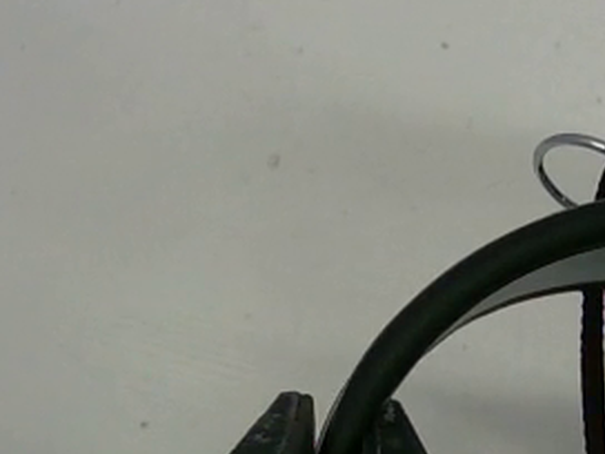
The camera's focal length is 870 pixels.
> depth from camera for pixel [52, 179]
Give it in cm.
41.7 centimetres
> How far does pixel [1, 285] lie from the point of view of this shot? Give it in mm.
403 millimetres
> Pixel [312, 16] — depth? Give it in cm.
43.1 centimetres
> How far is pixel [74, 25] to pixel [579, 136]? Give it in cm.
24.8 centimetres
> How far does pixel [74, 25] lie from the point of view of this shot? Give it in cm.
44.2 centimetres
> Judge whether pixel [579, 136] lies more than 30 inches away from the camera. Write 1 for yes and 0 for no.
0
